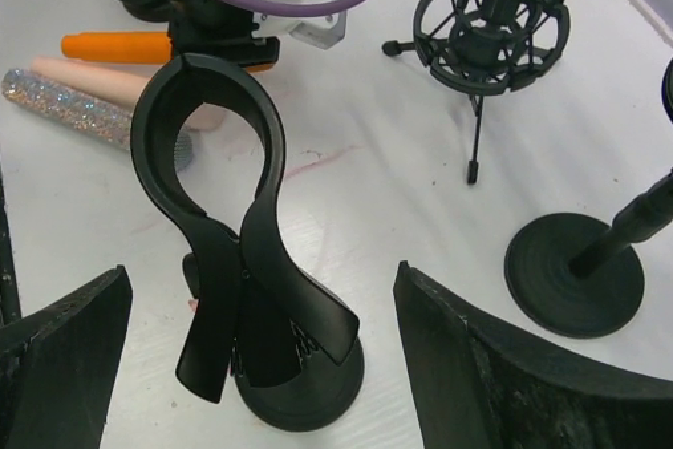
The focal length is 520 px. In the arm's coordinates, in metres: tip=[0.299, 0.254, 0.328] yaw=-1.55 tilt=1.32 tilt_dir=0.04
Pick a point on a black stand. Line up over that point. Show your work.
Black stand: at (574, 271)
Spot straight below the gripper: (262, 280)
Gap right in the image ≈ 0.227 m
Gap up in the image ≈ 0.091 m
Image right, in the arm's axes = (cos(yaw), sin(yaw)) = (cos(-1.55), sin(-1.55)) = (0.021, -1.000)
Image up, in the arm's axes = (-sin(yaw), cos(yaw)) = (1.000, 0.021)
Move = gap right · image right + gap up · image up = 0.227 · (0.021, -1.000) + 0.091 · (1.000, 0.021) = (0.096, -0.225) m
Target = tip + move = (0.299, 0.254) + (0.096, -0.225) = (0.395, 0.029) m
Distance to move = √(0.096² + (-0.225)²) = 0.245 m
Already lined up (within 0.02 m)? 0.245 ≥ 0.02, so no
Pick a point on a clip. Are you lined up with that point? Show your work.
Clip: at (267, 318)
Spot straight below the gripper: (262, 280)
Gap right in the image ≈ 0.002 m
Gap up in the image ≈ -0.010 m
Image right, in the arm's axes = (cos(yaw), sin(yaw)) = (cos(-1.55), sin(-1.55)) = (0.021, -1.000)
Image up, in the arm's axes = (-sin(yaw), cos(yaw)) = (1.000, 0.021)
Move = gap right · image right + gap up · image up = 0.002 · (0.021, -1.000) + (-0.010) · (1.000, 0.021) = (-0.010, -0.002) m
Target = tip + move = (0.299, 0.254) + (-0.010, -0.002) = (0.289, 0.252) m
Distance to move = √((-0.010)² + (-0.002)²) = 0.010 m
Lined up (within 0.02 m)? 0.010 < 0.02, so yes
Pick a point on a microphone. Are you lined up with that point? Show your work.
Microphone: at (485, 49)
Spot straight below the gripper: (262, 280)
Gap right in the image ≈ 0.131 m
Gap up in the image ≈ 0.193 m
Image right, in the arm's axes = (cos(yaw), sin(yaw)) = (cos(-1.55), sin(-1.55)) = (0.021, -1.000)
Image up, in the arm's axes = (-sin(yaw), cos(yaw)) = (1.000, 0.021)
Move = gap right · image right + gap up · image up = 0.131 · (0.021, -1.000) + 0.193 · (1.000, 0.021) = (0.196, -0.127) m
Target = tip + move = (0.299, 0.254) + (0.196, -0.127) = (0.495, 0.127) m
Distance to move = √(0.196² + (-0.127)²) = 0.234 m
Lined up (within 0.02 m)? 0.234 ≥ 0.02, so no
